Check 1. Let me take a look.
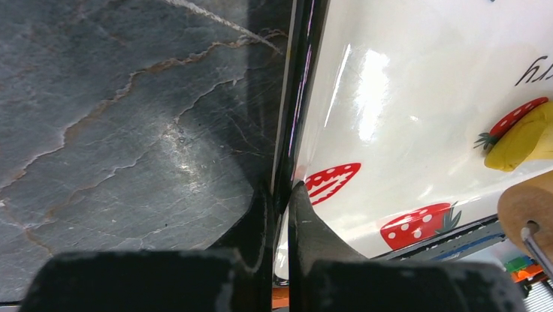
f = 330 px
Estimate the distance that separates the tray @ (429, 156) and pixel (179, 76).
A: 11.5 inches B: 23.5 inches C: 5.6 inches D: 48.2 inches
C

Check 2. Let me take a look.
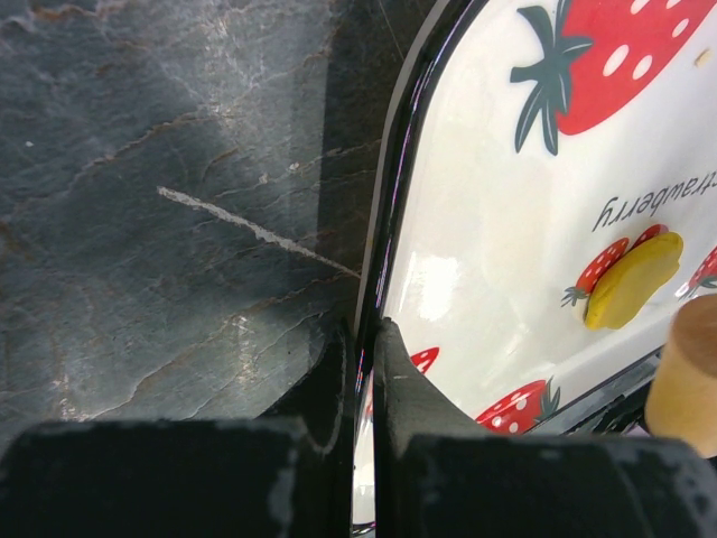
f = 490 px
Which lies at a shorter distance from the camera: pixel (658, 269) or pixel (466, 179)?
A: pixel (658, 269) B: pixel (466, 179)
B

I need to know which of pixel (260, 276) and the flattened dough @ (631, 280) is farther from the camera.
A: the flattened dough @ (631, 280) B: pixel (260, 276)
A

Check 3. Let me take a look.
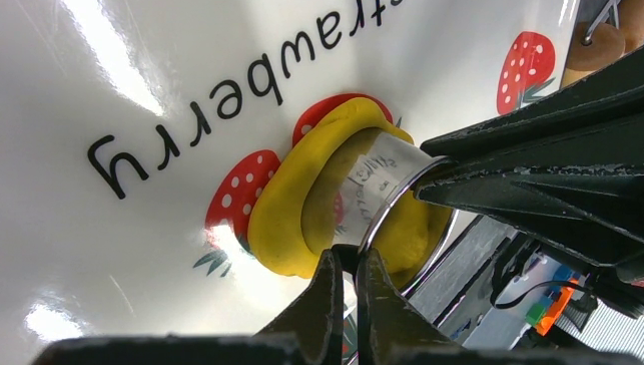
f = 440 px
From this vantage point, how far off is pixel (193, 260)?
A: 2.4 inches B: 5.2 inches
B

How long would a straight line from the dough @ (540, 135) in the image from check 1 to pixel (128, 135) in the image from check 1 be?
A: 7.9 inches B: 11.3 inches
A

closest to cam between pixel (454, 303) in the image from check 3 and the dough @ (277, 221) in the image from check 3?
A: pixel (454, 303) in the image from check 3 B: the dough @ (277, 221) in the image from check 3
B

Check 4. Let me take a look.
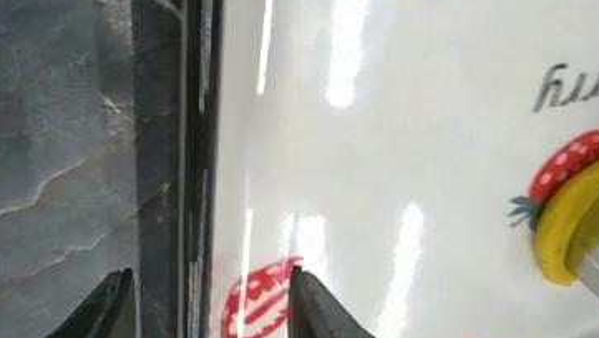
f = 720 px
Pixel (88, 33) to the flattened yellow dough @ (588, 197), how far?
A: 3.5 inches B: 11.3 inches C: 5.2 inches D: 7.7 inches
D

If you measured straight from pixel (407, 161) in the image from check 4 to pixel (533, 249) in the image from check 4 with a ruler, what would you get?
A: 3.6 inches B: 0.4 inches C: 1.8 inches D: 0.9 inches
A

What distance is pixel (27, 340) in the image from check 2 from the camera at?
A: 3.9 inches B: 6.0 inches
A

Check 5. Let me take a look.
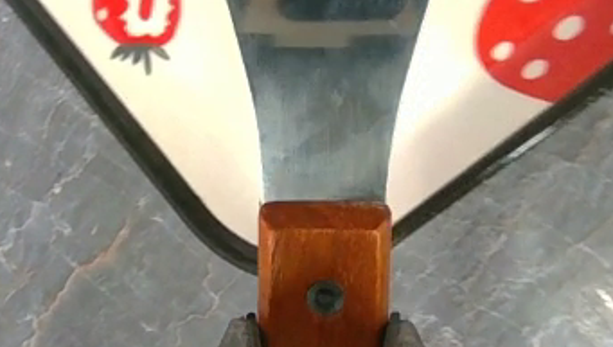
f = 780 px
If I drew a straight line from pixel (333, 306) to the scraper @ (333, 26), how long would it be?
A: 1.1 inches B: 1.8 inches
B

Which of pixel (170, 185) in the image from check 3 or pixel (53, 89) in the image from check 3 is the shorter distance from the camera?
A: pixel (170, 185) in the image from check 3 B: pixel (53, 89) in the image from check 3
B

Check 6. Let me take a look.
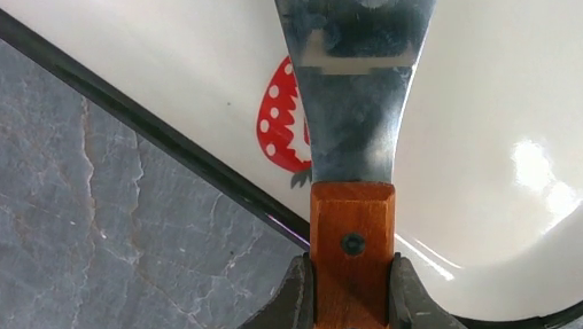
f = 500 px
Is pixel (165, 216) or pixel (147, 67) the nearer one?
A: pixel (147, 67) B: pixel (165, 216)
A

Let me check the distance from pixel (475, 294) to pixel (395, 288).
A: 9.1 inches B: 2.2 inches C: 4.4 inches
B

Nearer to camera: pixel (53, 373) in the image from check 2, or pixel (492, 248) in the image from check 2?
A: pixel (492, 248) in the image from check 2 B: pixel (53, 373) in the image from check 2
B

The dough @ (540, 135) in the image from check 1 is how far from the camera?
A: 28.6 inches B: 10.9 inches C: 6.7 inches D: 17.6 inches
C

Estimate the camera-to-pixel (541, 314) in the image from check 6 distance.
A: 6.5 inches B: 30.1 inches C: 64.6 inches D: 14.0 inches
A

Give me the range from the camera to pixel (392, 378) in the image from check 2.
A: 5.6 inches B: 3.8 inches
B

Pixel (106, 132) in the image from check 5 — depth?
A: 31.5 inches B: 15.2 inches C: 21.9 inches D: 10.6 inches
D

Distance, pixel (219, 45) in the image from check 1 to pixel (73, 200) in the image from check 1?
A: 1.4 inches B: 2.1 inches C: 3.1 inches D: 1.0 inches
C

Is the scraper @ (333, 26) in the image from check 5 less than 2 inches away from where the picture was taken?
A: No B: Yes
A

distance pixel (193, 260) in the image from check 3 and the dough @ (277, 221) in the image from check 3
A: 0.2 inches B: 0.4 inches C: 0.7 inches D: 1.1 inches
D

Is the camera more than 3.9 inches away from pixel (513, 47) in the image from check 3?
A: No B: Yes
B

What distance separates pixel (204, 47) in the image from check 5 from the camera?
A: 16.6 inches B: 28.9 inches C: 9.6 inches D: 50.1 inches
C

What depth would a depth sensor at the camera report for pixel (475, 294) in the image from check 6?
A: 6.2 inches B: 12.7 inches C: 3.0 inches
A

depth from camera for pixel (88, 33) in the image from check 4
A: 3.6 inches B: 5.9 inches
B

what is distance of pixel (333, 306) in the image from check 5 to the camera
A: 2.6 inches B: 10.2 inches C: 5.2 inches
C

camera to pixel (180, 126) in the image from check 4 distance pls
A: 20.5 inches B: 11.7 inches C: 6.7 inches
C

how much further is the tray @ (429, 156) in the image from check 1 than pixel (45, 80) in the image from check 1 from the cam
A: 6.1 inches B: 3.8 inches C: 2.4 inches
B

